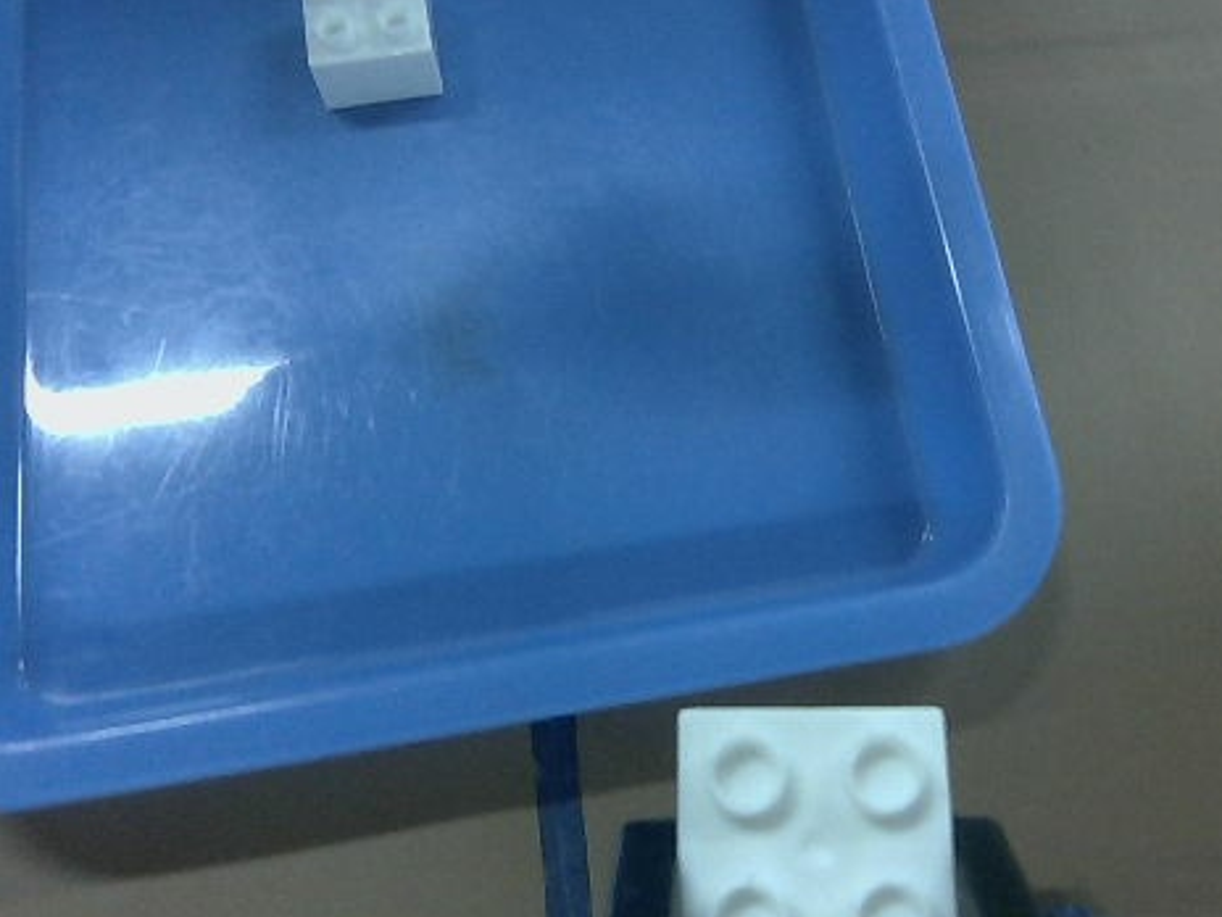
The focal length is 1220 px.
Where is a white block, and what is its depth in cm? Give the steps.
Location: (815, 812)
Edges: (678, 853), (952, 853)
Size in the image = 952 - 678 = 274 px
Real size ≈ 3.2 cm
Distance = focal length * real size / size in the image = 1220 * 3.2 / 274 = 14.2 cm
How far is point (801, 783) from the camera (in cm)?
14.5
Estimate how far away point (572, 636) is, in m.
0.276
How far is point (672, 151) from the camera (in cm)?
33.6
